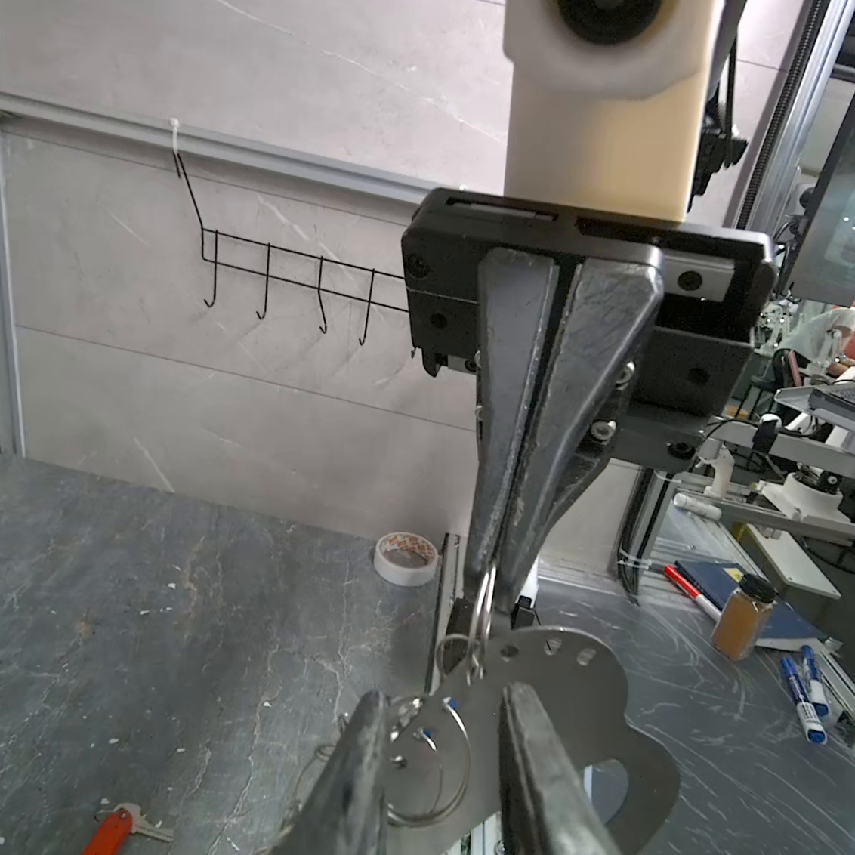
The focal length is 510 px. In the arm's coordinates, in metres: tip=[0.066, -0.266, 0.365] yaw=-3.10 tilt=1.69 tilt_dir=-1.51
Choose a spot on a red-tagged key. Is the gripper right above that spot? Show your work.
Red-tagged key: pixel (112, 835)
Spot straight below the gripper: below the picture
Offset right in the picture ≈ -0.184 m
Offset up in the picture ≈ 0.188 m
Picture right, in the arm's axes = (cos(yaw), sin(yaw)) = (cos(-3.10), sin(-3.10)) = (-0.999, -0.042)
Picture up, in the arm's axes = (-sin(yaw), cos(yaw)) = (0.042, -0.999)
Move = offset right * picture right + offset up * picture up = -0.184 * (-0.999, -0.042) + 0.188 * (0.042, -0.999) = (0.192, -0.180) m
Target = tip + move = (0.066, -0.266) + (0.192, -0.180) = (0.258, -0.446) m
Length of the move = sqrt(0.192^2 + (-0.180)^2) = 0.263 m
Lined up (within 0.02 m)? 0.263 >= 0.02, so no
